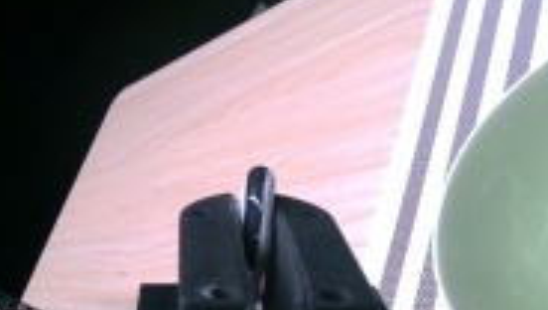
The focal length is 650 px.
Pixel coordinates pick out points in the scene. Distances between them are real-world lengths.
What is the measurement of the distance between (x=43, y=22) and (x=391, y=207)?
122.0 cm

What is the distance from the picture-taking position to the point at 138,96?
0.761m

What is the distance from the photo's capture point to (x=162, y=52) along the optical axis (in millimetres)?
1576

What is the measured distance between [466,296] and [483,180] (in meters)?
0.043

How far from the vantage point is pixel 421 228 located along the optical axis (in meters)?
0.327

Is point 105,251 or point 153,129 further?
point 153,129

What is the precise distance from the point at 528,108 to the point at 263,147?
0.862 ft

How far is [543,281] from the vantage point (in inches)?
9.02

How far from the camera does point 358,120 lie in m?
0.410

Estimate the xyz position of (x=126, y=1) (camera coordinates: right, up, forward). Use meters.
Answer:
(-0.351, 0.363, 1.526)

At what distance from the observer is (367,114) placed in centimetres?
40.7

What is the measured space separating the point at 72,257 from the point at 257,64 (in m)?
0.280

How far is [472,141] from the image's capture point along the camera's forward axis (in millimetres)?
233

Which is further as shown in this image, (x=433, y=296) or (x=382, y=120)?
(x=382, y=120)

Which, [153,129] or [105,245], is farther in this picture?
[153,129]

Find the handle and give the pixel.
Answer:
(260, 204)

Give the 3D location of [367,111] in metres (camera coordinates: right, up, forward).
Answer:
(0.055, 0.026, 0.408)

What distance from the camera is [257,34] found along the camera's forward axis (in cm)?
59.2
